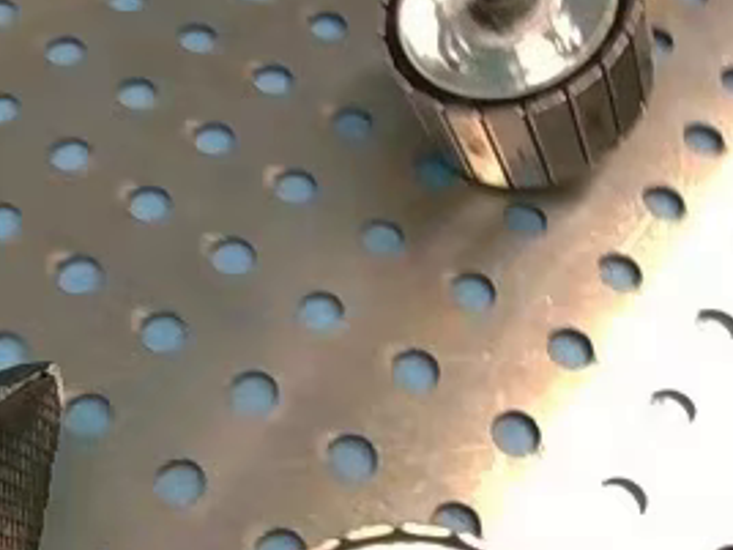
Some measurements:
### What depth would a depth sensor at the camera report for the point at (x=294, y=482)? No need to be exact. Tell me briefly.
The point at (x=294, y=482) sits about 166 mm away.

### What's the camera depth reading for the point at (x=274, y=485)? No need to be exact. Tell me briefly.
Close to 165 mm.

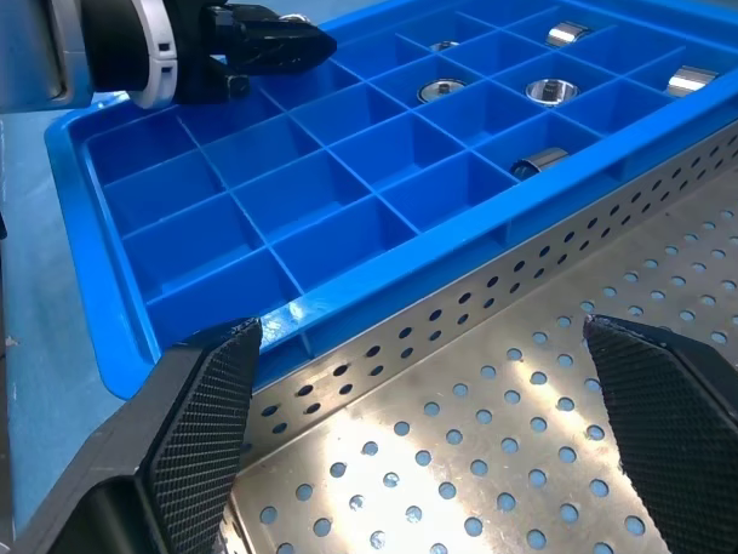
### What depth would a depth sensor at the camera report for the point at (x=577, y=360)? No need to be exact. Tell me briefly.
The point at (x=577, y=360) sits about 214 mm away.

### What's the camera depth reading for the point at (x=127, y=269)? No need to be exact. Tell me briefly.
Close to 200 mm.

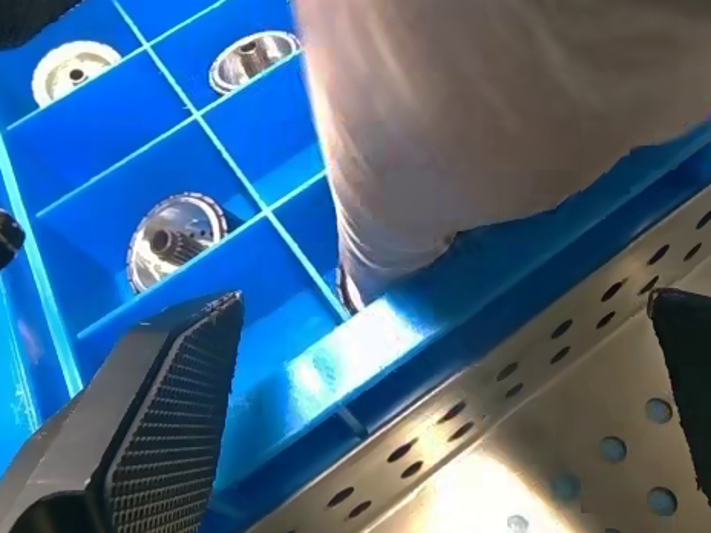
### What depth would a depth sensor at the camera report for the point at (x=504, y=264)? No need to be exact. Tell me briefly.
The point at (x=504, y=264) sits about 113 mm away.

### What's the camera depth reading for the point at (x=111, y=114)? No need to be exact. Tell me briefly.
Close to 224 mm.

